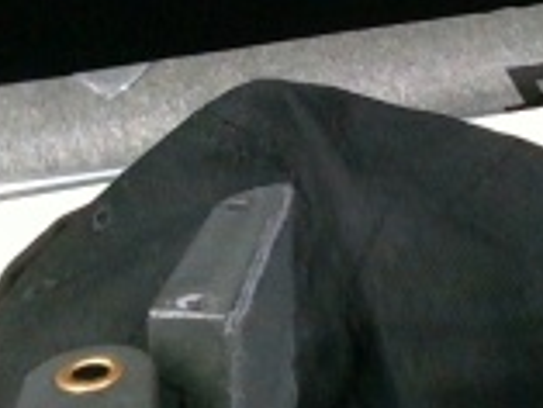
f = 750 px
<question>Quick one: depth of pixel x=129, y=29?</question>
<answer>118.8cm</answer>
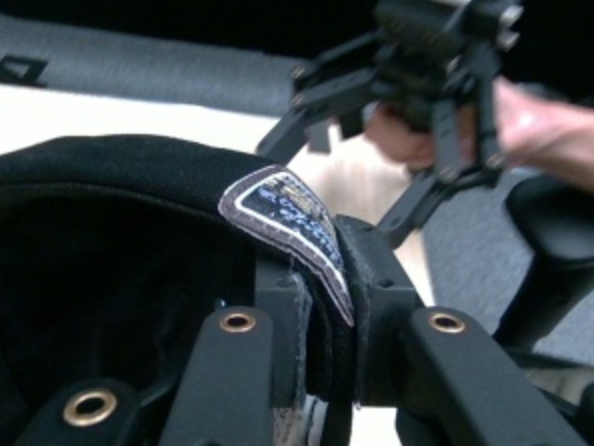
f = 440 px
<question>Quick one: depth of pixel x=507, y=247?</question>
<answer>120.1cm</answer>
